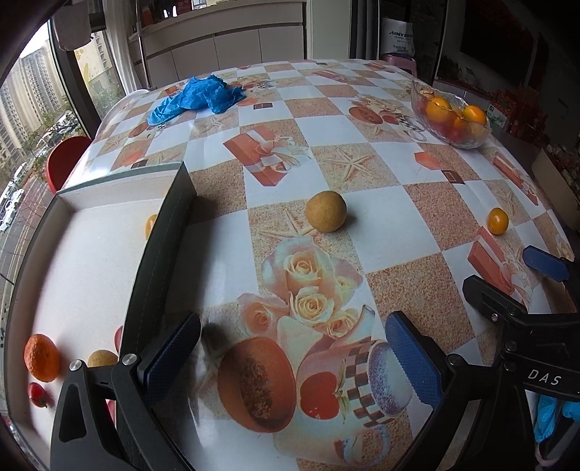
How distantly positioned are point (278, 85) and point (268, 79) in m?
0.055

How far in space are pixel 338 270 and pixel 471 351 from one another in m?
0.107

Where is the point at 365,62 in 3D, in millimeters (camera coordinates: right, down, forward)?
(196, -501, 425)

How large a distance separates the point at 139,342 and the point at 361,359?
0.119m

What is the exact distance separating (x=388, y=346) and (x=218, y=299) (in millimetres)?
100

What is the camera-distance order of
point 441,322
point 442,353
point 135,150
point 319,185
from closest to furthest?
1. point 442,353
2. point 441,322
3. point 319,185
4. point 135,150

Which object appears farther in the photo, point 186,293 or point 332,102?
point 332,102

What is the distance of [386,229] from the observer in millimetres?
146

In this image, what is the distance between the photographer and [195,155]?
0.661 feet

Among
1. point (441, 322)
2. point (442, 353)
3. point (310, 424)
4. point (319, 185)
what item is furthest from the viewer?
point (319, 185)

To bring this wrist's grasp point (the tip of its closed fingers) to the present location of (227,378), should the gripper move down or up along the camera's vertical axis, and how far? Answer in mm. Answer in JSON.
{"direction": "down", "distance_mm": 34}

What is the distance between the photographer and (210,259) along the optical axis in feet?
0.453

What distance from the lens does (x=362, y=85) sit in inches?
12.16

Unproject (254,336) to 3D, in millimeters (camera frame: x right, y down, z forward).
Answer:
(-21, 47, 113)

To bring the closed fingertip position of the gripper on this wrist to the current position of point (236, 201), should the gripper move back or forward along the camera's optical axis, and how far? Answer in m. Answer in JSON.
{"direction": "forward", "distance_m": 0.032}

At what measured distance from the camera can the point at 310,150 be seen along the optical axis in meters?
0.195

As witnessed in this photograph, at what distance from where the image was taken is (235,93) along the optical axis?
0.275 meters

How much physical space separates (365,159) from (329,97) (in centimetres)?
16.1

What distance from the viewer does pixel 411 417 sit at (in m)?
0.083

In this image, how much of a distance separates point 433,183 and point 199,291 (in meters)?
0.210

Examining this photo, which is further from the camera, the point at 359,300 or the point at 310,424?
the point at 359,300

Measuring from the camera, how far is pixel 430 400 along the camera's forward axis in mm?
54

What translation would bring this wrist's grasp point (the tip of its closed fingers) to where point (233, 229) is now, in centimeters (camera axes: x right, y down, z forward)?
(-4.0, -4.7, 1.8)

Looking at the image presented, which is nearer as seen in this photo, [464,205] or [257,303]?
[257,303]

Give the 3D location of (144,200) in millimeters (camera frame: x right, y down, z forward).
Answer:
(-134, -43, 167)

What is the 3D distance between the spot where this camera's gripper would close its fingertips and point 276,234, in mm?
47

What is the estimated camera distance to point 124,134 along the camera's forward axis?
0.263m
